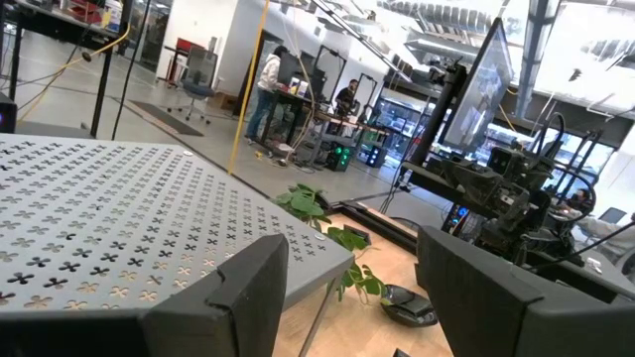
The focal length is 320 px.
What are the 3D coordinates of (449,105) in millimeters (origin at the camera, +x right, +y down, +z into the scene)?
(450, -263, 1108)

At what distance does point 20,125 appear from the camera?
225.8 cm

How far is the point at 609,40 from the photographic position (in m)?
3.111

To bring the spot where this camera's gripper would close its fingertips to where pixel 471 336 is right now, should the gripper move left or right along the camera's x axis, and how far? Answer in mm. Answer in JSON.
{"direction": "right", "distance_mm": 26}

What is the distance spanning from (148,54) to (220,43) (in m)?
1.256

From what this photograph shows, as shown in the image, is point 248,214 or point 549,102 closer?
point 248,214

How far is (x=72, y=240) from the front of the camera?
14.4cm

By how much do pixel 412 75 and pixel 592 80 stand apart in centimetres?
212.4

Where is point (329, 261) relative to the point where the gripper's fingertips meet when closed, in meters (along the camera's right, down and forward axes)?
(-0.003, 0.036, 0.112)

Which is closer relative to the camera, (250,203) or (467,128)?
(250,203)

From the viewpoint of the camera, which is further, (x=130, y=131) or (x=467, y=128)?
(x=130, y=131)

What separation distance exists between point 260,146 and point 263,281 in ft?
15.870

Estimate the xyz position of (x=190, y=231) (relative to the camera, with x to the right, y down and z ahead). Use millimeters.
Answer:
(-76, 29, 188)

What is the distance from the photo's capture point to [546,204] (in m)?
0.628

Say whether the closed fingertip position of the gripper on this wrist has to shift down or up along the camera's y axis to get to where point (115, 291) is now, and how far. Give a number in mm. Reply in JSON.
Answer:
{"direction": "down", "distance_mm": 24}

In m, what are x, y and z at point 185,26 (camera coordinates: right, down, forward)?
(-2.147, -2.470, 5.062)

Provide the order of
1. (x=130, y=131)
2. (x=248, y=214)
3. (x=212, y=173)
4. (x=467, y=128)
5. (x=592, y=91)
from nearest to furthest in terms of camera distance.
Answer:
1. (x=248, y=214)
2. (x=212, y=173)
3. (x=467, y=128)
4. (x=130, y=131)
5. (x=592, y=91)

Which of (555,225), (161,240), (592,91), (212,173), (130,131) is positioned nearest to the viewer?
(161,240)

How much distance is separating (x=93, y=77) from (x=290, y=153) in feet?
8.940

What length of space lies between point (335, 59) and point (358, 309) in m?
4.753

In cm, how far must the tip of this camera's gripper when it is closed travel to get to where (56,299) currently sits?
10.5

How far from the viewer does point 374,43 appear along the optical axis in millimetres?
4755

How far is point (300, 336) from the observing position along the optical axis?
359 millimetres

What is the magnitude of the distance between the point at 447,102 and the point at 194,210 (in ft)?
3.503

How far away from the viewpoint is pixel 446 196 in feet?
3.866

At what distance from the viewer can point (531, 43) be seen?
2.972m

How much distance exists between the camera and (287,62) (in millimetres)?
4392
